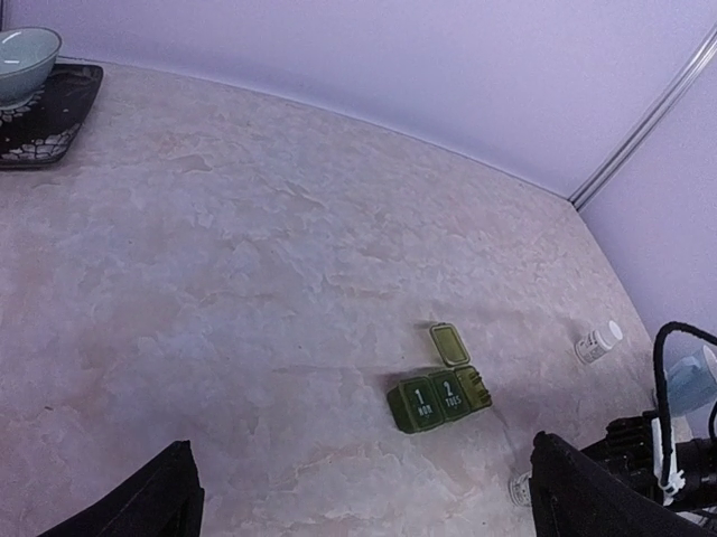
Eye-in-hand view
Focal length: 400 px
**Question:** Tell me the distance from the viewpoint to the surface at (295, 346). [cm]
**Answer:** 29.0 cm.

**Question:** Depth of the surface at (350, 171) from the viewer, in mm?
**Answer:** It's 473 mm away.

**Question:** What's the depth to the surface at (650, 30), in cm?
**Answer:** That's 51.5 cm.

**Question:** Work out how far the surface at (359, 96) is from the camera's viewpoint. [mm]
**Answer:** About 582 mm from the camera.

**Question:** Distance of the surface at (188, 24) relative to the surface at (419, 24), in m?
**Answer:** Estimated: 0.328 m.

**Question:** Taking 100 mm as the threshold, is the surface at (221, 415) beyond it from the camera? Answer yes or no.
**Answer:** yes

